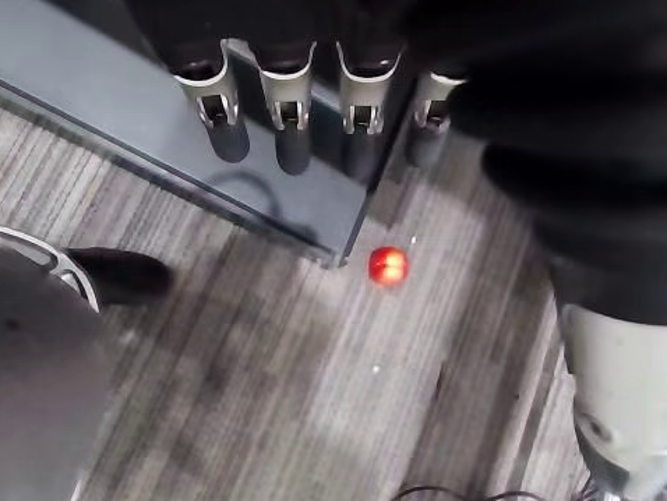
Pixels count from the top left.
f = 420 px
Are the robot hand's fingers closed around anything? No, the fingers at the top are extended and not gripping anything.
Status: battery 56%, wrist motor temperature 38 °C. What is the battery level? 56%
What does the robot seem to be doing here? It may be reaching to pick up the small red round object, though the photo alone doesn't make that certain.
Quick one: depth of the grey carpeted floor at pixel (299,397)? about 61.3 cm
The point at (189,23) is it farther from camera than the point at (311,371)? Answer yes or no. no
Looking at this photo, would you say the point at (381,443) is nearer to the camera than the point at (183,489)? Answer yes or no. no
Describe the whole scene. A robotic hand with dark-tipped, light-framed fingers reaches in from the top, over a grey flat-surfaced piece with a dark edge. A shiny red round object sits near its corner, above a grey streaked floor. Other dark and pale robot parts show at the left and right, and thin dark cables are at the bottom.
Identify whichever of the point at (523,318) and the point at (339,444) lies farther from the camera. the point at (523,318)
